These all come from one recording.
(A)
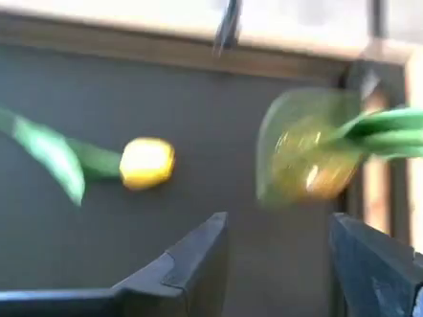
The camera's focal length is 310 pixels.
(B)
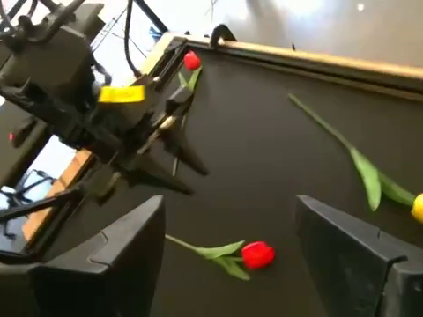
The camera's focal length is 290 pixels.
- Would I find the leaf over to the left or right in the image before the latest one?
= left
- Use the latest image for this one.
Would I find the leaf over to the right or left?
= right
